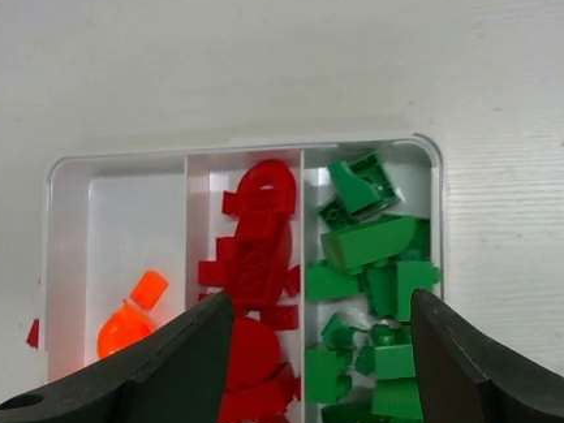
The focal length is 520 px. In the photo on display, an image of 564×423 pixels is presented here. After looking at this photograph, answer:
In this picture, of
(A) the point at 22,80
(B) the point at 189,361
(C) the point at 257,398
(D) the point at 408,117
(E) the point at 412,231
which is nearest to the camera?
(B) the point at 189,361

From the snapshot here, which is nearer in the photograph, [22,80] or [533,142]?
[533,142]

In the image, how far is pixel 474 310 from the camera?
311 millimetres

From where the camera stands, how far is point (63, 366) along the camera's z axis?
14.67 inches

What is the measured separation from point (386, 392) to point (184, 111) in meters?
0.25

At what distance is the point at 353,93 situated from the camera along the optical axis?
0.35m

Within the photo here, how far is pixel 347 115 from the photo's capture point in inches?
13.89

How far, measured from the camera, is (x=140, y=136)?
1.321ft

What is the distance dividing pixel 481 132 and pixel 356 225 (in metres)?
0.10

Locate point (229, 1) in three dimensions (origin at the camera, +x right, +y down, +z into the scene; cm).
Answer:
(-3.7, -15.4, 39.1)

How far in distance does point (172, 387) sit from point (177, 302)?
28.1 cm

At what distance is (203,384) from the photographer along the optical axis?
11.8 cm

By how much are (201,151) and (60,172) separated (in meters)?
0.11

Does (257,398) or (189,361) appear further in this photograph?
(257,398)

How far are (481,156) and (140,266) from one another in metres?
0.25

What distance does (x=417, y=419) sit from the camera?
29.4 cm

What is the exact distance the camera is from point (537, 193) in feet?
1.01

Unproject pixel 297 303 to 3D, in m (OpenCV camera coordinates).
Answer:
(0.011, 0.061, 0.339)

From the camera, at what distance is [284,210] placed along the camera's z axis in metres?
0.33

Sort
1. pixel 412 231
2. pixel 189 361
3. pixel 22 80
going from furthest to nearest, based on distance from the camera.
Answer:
1. pixel 22 80
2. pixel 412 231
3. pixel 189 361

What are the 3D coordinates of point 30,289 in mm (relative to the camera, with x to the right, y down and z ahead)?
(-195, 61, 419)

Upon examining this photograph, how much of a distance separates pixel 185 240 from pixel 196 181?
0.04 m

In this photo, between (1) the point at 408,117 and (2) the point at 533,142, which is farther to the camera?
(1) the point at 408,117
